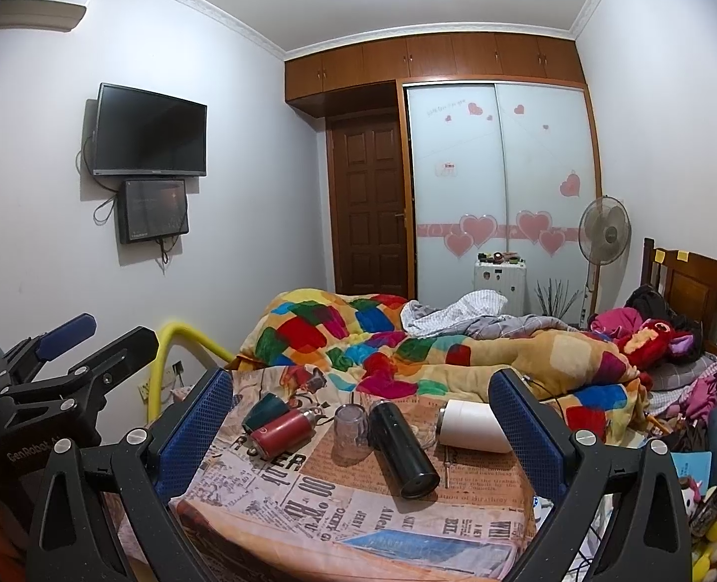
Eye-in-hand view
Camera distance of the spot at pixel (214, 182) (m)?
1.68

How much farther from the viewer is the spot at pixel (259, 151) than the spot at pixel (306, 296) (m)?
0.77

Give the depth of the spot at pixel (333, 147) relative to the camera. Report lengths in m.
2.97

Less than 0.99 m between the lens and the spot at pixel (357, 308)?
no

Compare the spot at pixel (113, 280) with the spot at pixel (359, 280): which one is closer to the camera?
spot at pixel (113, 280)

